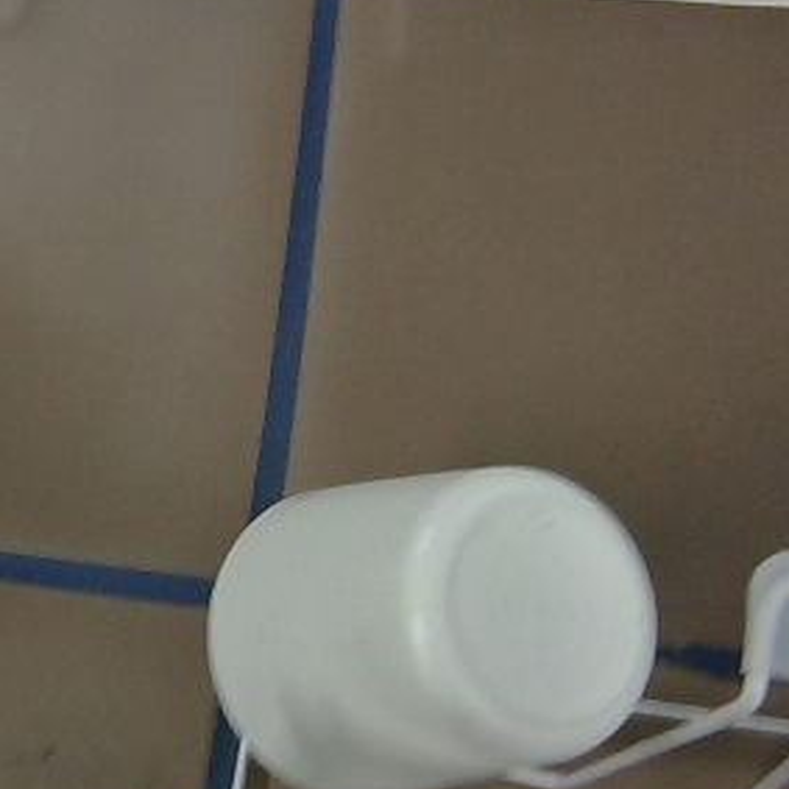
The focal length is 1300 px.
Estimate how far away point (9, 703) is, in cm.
41.0
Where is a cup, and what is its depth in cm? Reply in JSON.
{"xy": [436, 628], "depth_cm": 24.8}
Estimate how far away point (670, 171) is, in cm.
44.8
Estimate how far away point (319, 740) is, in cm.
27.8
